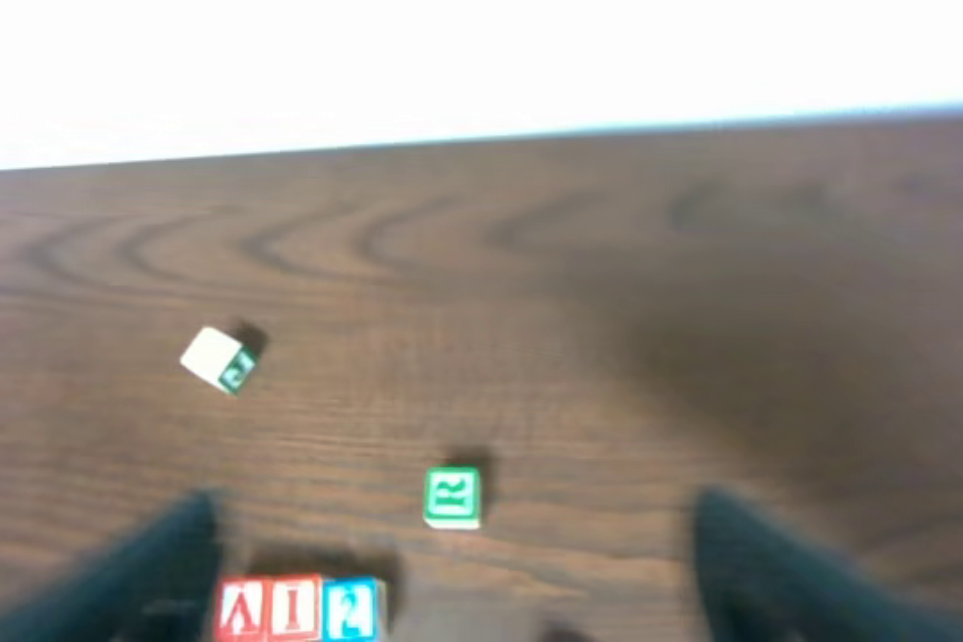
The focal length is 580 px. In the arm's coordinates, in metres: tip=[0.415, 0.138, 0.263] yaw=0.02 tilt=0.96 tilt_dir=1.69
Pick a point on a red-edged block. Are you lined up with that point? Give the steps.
Red-edged block: at (295, 589)
Going straight down, the gripper lands at: (511, 615)
Error right in the picture ≈ -0.116 m
Error up in the picture ≈ 0.011 m
Picture right, in the arm's axes = (cos(yaw), sin(yaw)) = (cos(0.02), sin(0.02)) = (1.000, 0.020)
Picture up, in the arm's axes = (-sin(yaw), cos(yaw)) = (-0.020, 1.000)
Move = error right · picture right + error up · picture up = -0.116 · (1.000, 0.020) + 0.011 · (-0.020, 1.000) = (-0.116, 0.009) m
New position = tip + move = (0.415, 0.138) + (-0.116, 0.009) = (0.299, 0.147) m
Distance to move = √((-0.116)² + 0.009²) = 0.116 m
Lined up (within 0.02 m)? 0.116 ≥ 0.02, so no
